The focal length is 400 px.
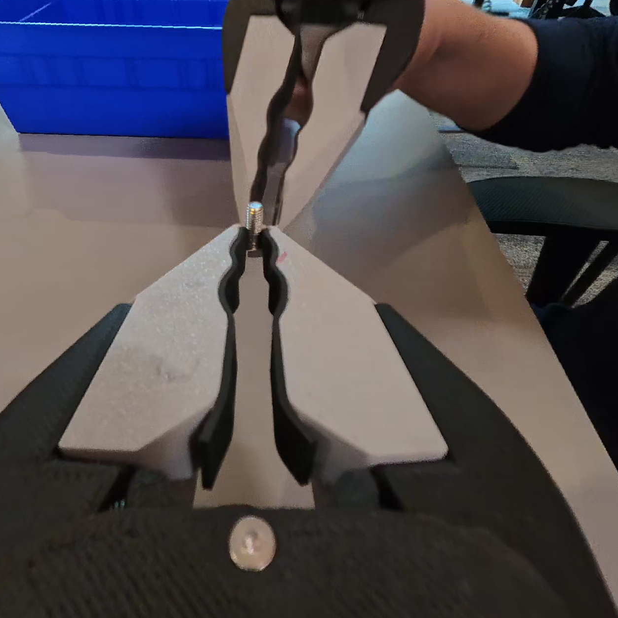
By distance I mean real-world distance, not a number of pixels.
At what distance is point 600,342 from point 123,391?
371mm

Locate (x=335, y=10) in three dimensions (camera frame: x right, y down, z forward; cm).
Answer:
(1.2, -14.0, 17.5)

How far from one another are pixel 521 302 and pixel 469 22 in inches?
7.25

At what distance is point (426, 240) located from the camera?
0.304 metres

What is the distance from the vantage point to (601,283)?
139.9cm

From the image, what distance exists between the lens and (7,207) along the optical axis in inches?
10.98

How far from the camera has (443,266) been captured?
0.287 metres

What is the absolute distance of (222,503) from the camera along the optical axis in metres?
0.179

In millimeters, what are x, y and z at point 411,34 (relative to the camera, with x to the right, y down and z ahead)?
(43, -119, 166)

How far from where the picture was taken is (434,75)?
0.908ft

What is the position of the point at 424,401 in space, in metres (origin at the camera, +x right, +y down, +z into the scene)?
(0.020, 0.016, 0.078)

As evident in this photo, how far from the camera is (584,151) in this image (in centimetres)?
201.5

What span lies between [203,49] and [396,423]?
13.13 inches

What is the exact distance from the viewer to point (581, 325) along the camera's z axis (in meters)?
0.376

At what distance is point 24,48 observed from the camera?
278mm
